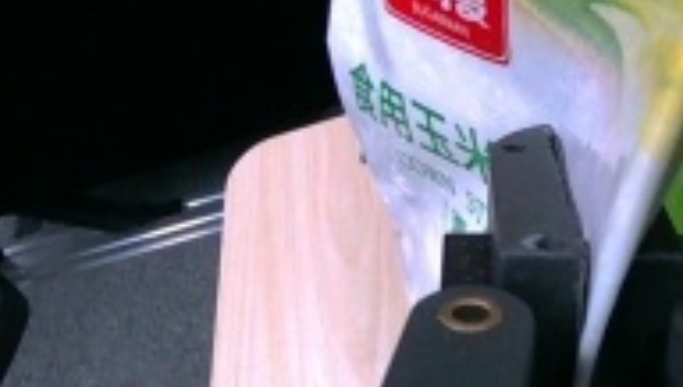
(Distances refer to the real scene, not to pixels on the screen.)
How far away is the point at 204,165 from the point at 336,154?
0.89 metres

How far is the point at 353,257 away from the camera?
349 millimetres

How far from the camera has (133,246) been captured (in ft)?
4.32

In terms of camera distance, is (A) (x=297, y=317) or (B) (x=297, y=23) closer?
(A) (x=297, y=317)

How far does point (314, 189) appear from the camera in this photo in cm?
38.1

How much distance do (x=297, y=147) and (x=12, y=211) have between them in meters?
0.94

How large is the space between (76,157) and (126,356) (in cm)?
29.3

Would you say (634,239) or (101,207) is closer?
(634,239)

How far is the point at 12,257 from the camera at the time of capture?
140.5 centimetres

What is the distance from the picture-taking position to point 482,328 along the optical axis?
69mm

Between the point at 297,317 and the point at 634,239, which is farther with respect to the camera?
the point at 297,317

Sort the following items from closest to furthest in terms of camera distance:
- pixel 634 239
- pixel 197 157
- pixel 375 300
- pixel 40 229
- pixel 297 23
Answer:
pixel 634 239, pixel 375 300, pixel 297 23, pixel 197 157, pixel 40 229

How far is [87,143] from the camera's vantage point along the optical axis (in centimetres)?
111.1

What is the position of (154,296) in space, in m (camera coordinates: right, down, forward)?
(-0.269, 0.151, 1.237)

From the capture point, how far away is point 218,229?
1.26 meters

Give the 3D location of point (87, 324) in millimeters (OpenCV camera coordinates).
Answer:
(-369, 193, 1256)

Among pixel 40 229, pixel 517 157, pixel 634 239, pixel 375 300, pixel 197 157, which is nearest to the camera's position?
pixel 634 239

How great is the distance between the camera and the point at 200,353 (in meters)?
1.14

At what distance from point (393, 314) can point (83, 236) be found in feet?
3.71

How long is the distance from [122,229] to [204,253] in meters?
0.17

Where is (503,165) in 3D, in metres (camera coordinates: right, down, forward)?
(0.020, -0.003, 0.094)

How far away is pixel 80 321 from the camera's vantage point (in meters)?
1.27
